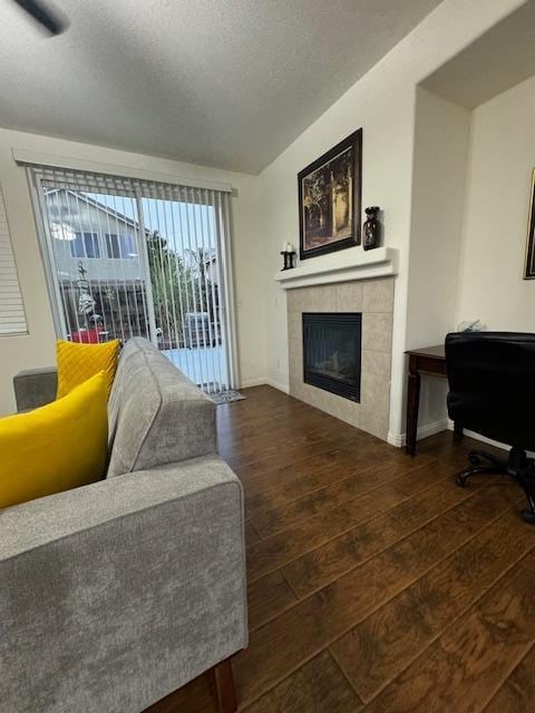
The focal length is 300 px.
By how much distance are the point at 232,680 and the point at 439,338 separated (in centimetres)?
220

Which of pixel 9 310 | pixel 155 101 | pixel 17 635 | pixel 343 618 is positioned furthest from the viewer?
pixel 9 310

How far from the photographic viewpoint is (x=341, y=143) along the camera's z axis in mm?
2295

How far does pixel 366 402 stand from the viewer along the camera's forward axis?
7.79 ft

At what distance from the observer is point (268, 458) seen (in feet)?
6.84

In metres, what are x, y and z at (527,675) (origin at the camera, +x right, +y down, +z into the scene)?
(0.75, 0.92, 0.85)

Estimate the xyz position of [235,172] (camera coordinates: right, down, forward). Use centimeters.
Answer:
(-36, -211, 339)

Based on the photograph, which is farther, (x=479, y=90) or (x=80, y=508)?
(x=479, y=90)

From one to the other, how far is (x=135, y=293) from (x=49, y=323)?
2.66ft

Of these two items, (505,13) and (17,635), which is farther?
(505,13)

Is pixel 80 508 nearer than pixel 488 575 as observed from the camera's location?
Yes

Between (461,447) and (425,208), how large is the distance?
167 cm

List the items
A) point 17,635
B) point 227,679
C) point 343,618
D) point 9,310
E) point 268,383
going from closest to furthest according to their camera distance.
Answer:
point 17,635
point 227,679
point 343,618
point 9,310
point 268,383

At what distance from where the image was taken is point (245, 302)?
3684 millimetres

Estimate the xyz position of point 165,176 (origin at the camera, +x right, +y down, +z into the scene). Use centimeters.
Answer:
(-102, -180, 296)

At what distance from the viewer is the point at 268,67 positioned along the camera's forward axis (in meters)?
1.92

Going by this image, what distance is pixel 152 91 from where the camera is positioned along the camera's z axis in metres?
2.07

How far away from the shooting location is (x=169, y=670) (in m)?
0.70

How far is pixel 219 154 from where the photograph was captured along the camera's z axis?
298 centimetres

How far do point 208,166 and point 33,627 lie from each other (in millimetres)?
3728

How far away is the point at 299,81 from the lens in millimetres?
2057

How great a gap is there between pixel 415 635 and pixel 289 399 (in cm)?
239

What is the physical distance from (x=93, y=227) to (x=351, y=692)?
3468 mm
